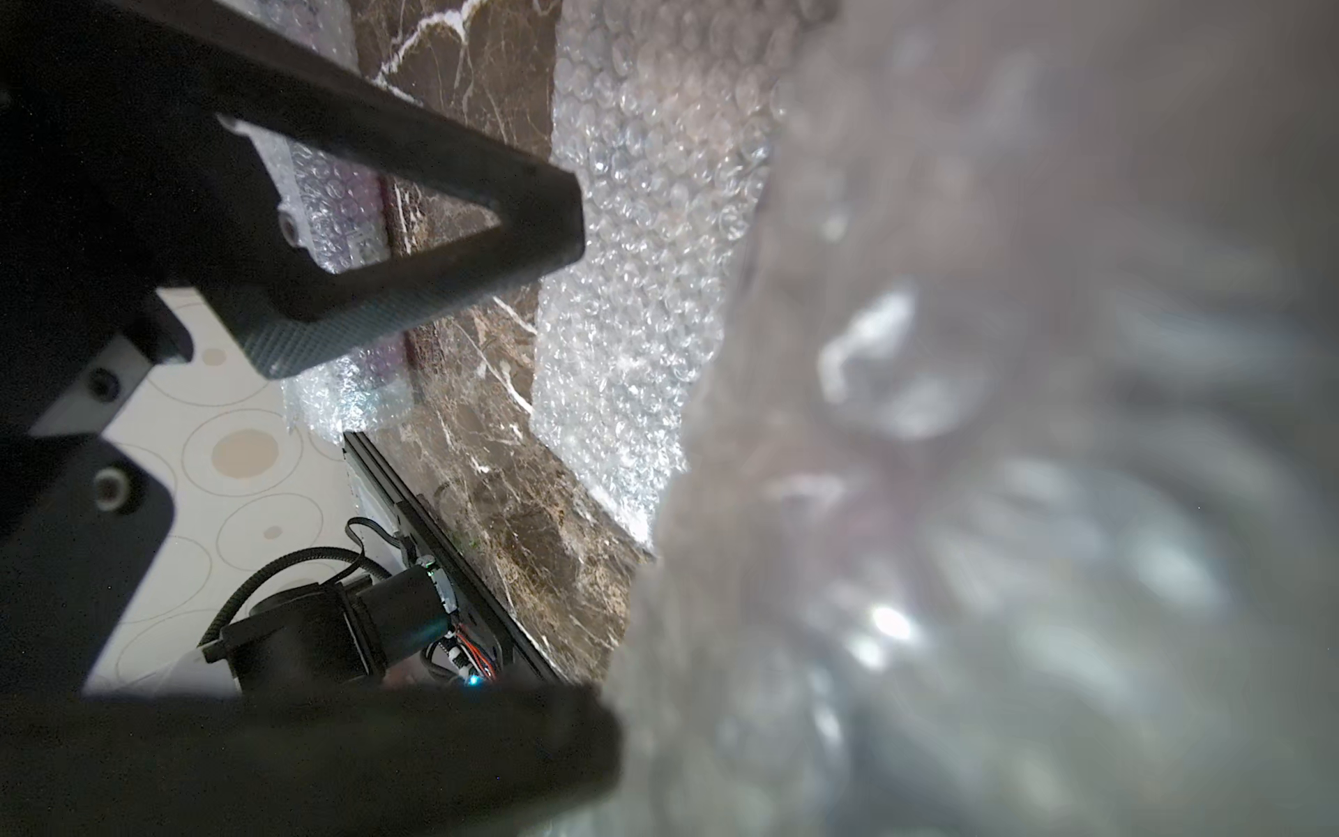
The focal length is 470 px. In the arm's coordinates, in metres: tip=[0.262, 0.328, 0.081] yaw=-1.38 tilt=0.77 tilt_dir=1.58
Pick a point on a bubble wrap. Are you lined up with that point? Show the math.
Bubble wrap: at (671, 94)
Spot straight below the gripper: (826, 537)
Gap right in the picture ≈ -0.060 m
Gap up in the picture ≈ 0.117 m
Picture right, in the arm's axes = (cos(yaw), sin(yaw)) = (cos(-1.38), sin(-1.38)) = (0.190, -0.982)
Picture up, in the arm's axes = (-sin(yaw), cos(yaw)) = (0.982, 0.190)
Move = gap right × picture right + gap up × picture up = -0.060 × (0.190, -0.982) + 0.117 × (0.982, 0.190) = (0.103, 0.081) m
New position = tip + move = (0.262, 0.328) + (0.103, 0.081) = (0.365, 0.409) m
Distance to move = √(0.103² + 0.081²) = 0.131 m
Lined up (within 0.02 m)? 0.131 ≥ 0.02, so no
